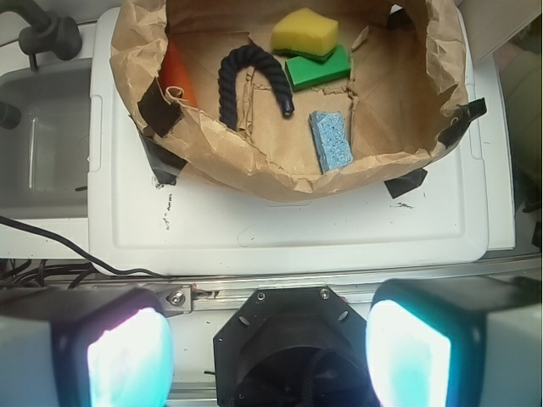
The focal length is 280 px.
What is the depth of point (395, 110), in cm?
28.2
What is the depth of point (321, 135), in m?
0.265
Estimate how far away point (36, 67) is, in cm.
30.8
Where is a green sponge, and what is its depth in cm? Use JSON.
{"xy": [306, 72], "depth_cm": 27.3}
